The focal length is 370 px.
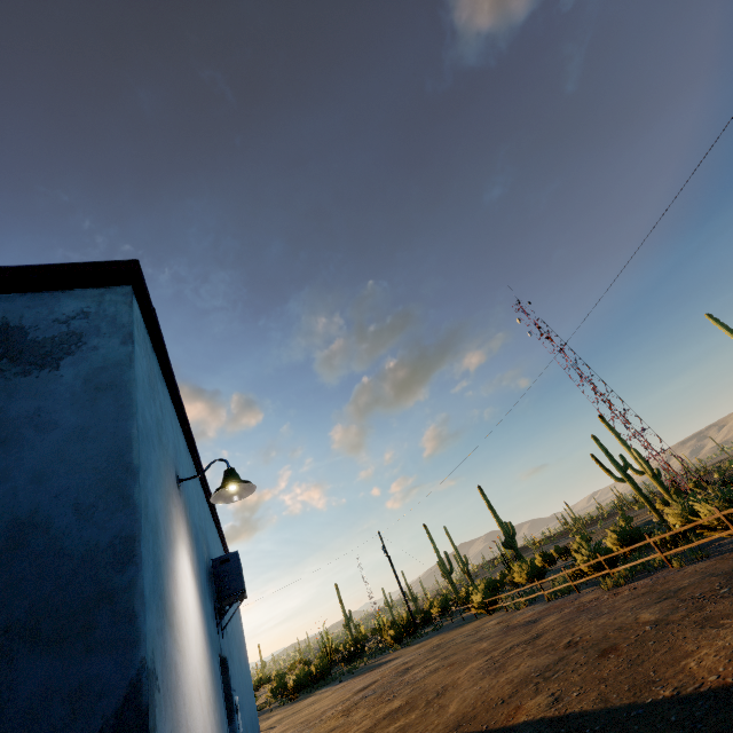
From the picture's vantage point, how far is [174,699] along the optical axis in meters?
2.11

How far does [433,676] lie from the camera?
11.0m

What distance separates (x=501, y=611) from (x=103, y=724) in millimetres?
27049

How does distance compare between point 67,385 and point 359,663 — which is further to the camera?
point 359,663

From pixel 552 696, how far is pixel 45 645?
21.4ft

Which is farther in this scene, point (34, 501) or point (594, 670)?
point (594, 670)

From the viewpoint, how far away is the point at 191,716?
2.46 m

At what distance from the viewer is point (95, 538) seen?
6.57 ft

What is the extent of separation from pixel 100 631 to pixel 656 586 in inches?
496

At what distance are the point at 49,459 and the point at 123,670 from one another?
1264mm

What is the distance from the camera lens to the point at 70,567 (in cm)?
190

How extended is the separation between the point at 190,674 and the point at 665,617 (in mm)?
7833

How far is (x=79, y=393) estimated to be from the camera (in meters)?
2.52

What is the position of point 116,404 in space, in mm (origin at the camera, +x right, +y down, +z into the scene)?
(-1722, 264, 2521)

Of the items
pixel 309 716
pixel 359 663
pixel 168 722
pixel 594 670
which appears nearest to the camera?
pixel 168 722

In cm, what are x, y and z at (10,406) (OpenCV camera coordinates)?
(-231, 26, 238)

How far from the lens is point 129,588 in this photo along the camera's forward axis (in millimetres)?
1894

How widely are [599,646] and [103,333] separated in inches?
349

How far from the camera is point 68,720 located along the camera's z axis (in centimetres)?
156

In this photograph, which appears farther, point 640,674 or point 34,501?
point 640,674

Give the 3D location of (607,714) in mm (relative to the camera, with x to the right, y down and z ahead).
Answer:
(2726, 3931, 4145)

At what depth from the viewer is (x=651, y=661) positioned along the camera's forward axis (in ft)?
16.3

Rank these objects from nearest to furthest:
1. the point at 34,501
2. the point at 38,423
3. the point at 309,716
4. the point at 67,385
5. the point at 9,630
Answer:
the point at 9,630, the point at 34,501, the point at 38,423, the point at 67,385, the point at 309,716
